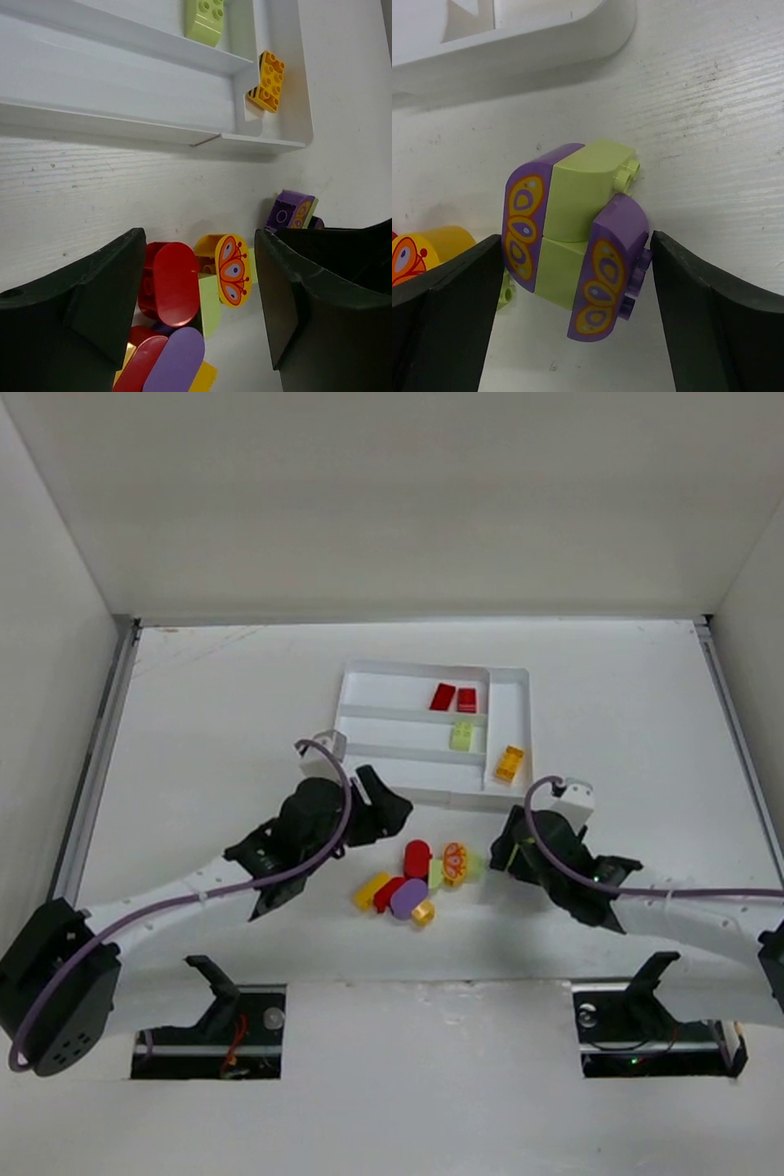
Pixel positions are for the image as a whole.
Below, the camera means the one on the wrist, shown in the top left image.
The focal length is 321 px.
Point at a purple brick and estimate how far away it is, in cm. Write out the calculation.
Location: (290, 210)
Edges: (272, 207), (311, 217)
Size in pixels = √((311 − 272)² + (217 − 207)²) = 40 px
Actual size ≈ 4.0 cm
Distance from the camera = focal length × actual size ÷ size in pixels = 321 × 4.0 ÷ 40 = 32.1 cm
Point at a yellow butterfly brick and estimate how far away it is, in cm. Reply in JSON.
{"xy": [231, 270], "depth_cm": 27.3}
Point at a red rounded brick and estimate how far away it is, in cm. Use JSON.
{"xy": [172, 282], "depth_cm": 23.7}
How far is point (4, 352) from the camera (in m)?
0.055
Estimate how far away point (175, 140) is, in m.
0.278
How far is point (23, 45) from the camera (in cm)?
21.6
